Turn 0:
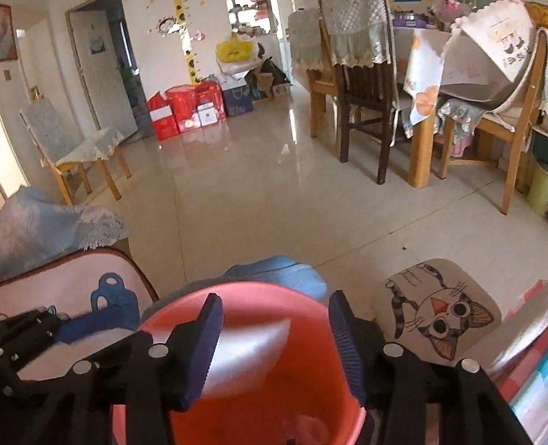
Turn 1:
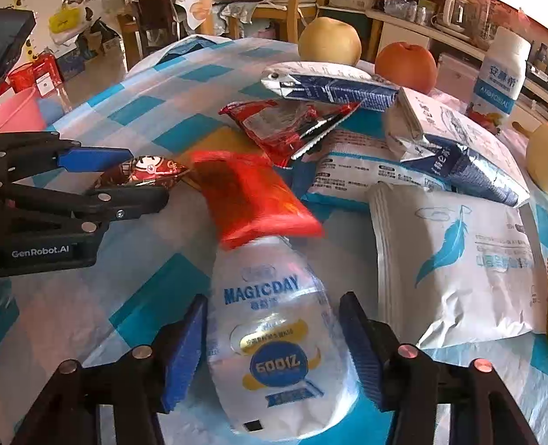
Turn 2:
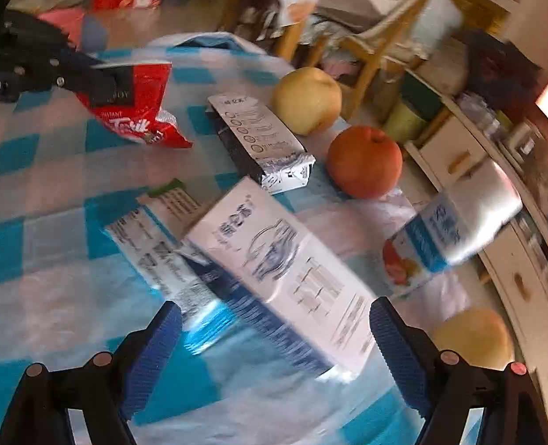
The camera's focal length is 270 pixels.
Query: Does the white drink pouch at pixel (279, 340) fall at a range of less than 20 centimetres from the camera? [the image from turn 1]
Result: yes
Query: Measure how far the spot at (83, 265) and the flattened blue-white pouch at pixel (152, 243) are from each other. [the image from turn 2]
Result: 5.6 centimetres
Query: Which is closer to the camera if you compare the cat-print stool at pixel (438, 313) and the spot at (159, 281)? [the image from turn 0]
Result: the cat-print stool at pixel (438, 313)
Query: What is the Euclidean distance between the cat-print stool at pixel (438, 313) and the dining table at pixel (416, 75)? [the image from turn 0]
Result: 89.7 centimetres
